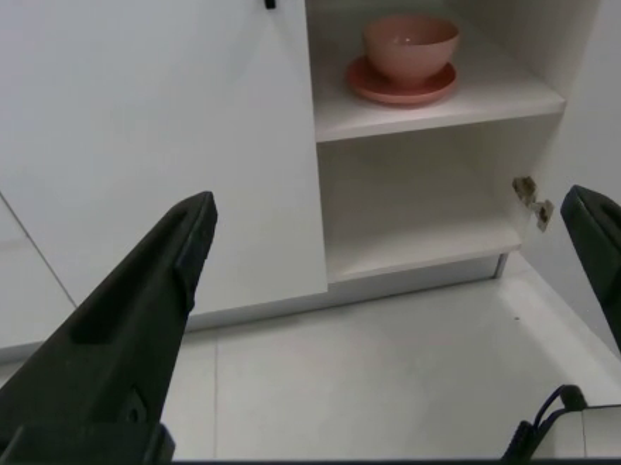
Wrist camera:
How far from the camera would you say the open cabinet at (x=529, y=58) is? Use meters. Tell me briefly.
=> From the lens, the open cabinet at (x=529, y=58) is about 0.688 m away.
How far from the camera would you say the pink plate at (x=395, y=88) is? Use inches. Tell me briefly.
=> Along the camera's viewing axis, the pink plate at (x=395, y=88) is 25.5 in out.
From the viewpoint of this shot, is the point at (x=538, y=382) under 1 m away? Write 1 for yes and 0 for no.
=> 1
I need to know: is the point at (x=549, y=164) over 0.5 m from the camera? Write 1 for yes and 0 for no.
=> 1
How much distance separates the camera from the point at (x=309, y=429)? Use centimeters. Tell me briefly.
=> The point at (x=309, y=429) is at a depth of 71.0 cm.
